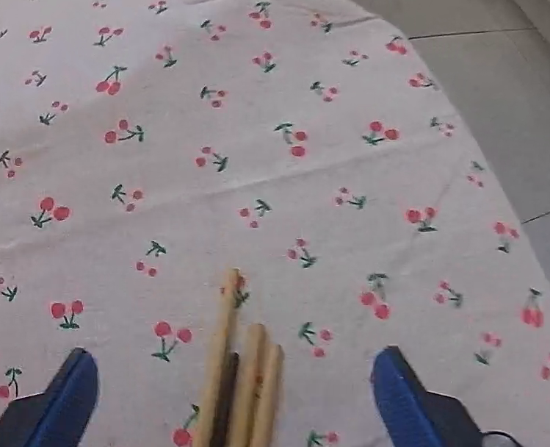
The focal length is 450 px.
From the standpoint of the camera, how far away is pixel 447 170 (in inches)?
7.82

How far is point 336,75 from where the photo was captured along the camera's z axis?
216mm

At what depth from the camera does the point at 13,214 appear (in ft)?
0.568

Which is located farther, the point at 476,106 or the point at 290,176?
the point at 476,106

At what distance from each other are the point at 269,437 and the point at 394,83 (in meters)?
0.174

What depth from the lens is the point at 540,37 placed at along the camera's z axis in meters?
0.625

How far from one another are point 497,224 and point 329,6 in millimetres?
146

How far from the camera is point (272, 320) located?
167mm

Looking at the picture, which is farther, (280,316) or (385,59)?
(385,59)

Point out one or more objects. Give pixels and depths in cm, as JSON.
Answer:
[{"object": "cherry-print tablecloth", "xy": [108, 143], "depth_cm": 18.6}]

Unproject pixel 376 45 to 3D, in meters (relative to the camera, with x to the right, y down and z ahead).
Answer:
(0.056, -0.096, 0.228)

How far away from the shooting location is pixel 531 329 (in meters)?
0.172

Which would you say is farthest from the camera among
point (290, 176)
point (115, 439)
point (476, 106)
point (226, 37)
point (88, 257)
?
point (476, 106)

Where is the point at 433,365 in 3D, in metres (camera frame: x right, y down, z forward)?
(0.063, 0.055, 0.164)

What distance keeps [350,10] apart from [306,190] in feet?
0.396

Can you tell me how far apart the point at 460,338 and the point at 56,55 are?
231 mm

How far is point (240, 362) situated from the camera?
160mm

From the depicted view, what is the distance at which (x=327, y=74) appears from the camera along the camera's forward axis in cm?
21.5
